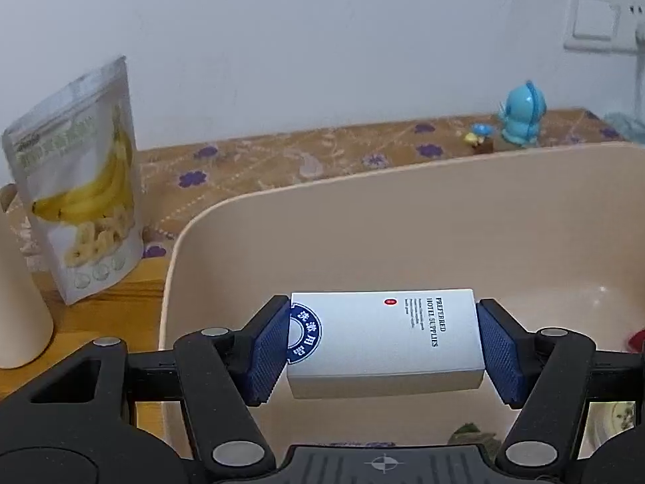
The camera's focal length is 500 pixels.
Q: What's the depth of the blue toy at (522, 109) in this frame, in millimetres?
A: Approx. 533 millimetres.
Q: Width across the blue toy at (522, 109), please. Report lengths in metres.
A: Approx. 0.048 metres.
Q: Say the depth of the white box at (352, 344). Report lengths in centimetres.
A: Approx. 13.2 centimetres.
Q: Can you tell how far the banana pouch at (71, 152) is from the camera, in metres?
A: Approx. 0.284 metres.
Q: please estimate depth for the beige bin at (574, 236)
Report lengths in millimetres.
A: Approx. 320 millimetres.
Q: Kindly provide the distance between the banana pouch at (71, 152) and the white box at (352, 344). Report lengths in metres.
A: Approx. 0.260 metres.
